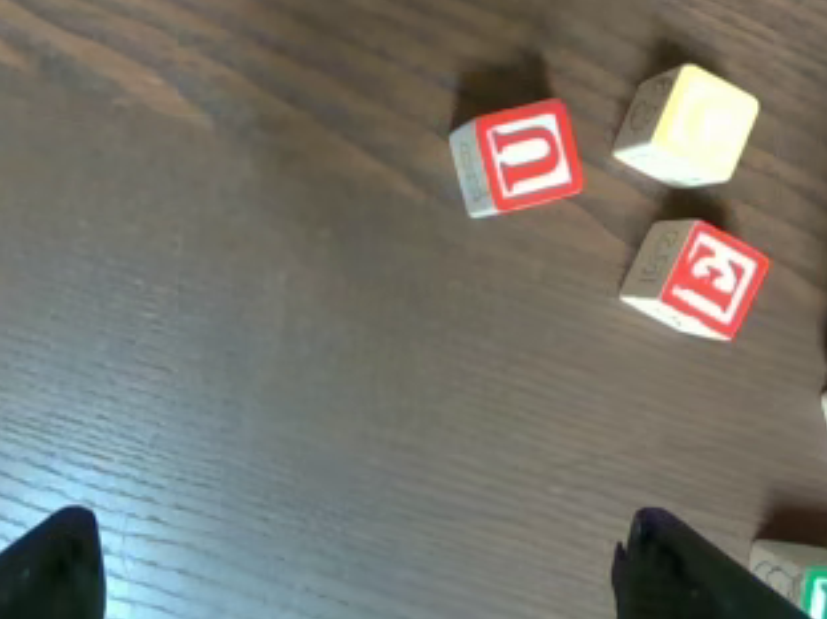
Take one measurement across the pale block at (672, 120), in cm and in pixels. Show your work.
Physical span ≈ 3.9 cm
Endpoints: (630, 102), (742, 151)
Span in the image = √((742 − 630)² + (151 − 102)²) = 122 px
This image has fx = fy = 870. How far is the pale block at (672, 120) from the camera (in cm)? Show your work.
Distance from the camera = focal length × physical span ÷ span in the image = 870 × 3.9 ÷ 122 = 27.8 cm
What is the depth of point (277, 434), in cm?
28.4
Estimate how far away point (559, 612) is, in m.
0.298
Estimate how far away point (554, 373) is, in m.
0.298
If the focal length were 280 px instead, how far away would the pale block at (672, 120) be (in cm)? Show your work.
Distance from the camera = focal length × physical span ÷ span in the image = 280 × 3.9 ÷ 122 = 9.0 cm
